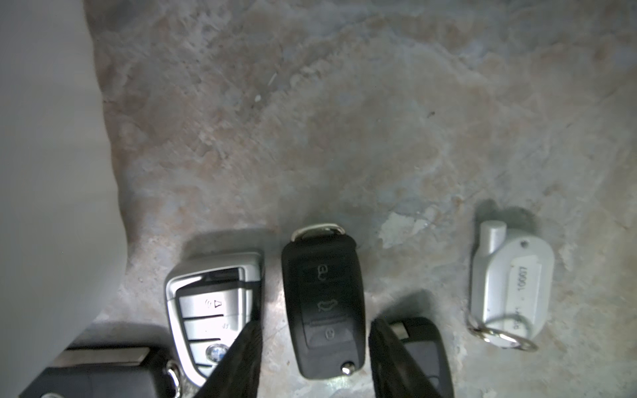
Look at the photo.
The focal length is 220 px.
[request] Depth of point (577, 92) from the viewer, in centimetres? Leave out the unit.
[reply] 9.0
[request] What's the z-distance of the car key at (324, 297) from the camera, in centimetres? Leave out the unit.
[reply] 9.0
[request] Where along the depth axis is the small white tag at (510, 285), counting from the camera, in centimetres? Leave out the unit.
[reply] 9.5
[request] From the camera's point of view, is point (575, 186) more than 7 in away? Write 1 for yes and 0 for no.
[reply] 0
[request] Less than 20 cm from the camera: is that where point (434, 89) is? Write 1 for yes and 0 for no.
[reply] 1
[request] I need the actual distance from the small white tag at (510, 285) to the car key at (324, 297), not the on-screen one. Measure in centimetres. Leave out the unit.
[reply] 8.0
